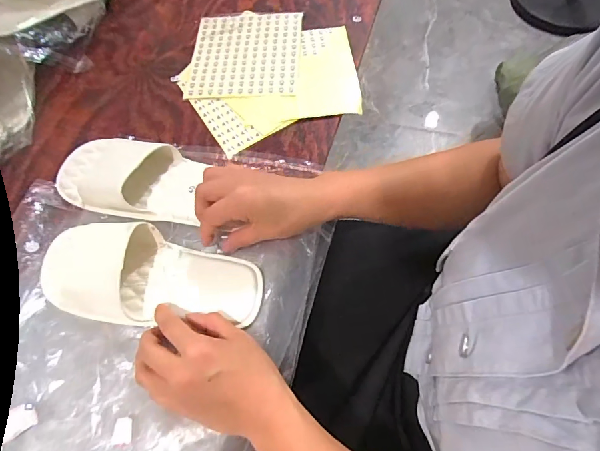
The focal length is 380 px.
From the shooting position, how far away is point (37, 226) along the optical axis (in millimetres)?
438

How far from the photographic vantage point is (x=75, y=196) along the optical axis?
1.453 ft

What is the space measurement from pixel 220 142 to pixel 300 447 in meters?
0.36

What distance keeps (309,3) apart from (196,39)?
18.8 cm

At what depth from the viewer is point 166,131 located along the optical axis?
0.51m

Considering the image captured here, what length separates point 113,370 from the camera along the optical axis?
368mm

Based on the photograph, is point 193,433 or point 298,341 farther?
point 298,341

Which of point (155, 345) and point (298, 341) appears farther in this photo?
point (298, 341)

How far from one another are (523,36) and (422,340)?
64.91 inches

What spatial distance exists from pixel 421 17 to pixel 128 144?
4.973 feet

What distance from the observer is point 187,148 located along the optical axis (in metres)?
0.48

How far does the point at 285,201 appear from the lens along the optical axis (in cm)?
36.5

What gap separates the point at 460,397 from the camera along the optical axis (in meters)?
0.24

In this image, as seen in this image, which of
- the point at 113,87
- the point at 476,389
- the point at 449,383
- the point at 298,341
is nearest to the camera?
the point at 476,389

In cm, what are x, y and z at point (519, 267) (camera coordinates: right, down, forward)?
(13.3, 2.6, 23.0)

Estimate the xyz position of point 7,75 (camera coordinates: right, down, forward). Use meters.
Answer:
(-0.413, -0.211, 0.538)

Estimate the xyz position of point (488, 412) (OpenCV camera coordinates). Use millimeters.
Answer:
(108, 107, 218)

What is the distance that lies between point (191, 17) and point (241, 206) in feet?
1.35

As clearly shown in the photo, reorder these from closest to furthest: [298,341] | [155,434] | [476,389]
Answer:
[476,389]
[155,434]
[298,341]

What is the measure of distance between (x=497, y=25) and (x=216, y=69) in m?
1.48

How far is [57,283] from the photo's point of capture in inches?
15.35

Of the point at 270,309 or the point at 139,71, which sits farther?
the point at 139,71

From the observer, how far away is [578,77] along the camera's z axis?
0.759 feet
